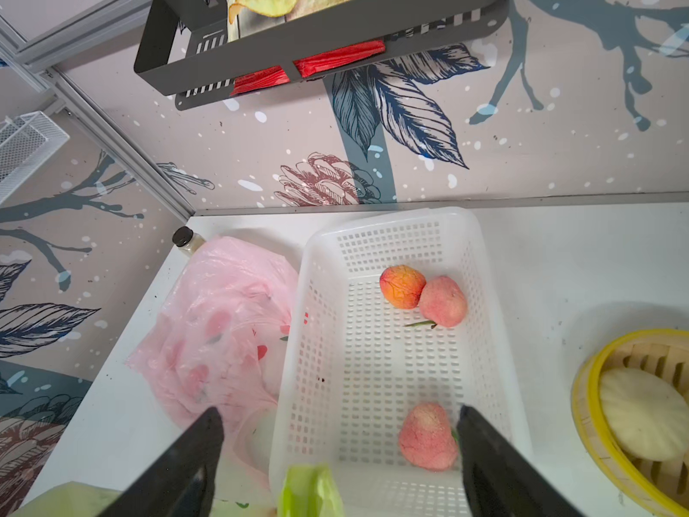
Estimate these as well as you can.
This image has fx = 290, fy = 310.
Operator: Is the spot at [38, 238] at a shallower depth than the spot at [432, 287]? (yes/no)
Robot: no
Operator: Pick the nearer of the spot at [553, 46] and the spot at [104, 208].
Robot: the spot at [553, 46]
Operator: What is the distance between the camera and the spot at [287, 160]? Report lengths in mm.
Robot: 637 millimeters
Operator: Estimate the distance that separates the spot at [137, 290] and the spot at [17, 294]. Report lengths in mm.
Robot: 223 millimeters
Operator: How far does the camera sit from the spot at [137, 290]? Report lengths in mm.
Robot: 755 millimeters
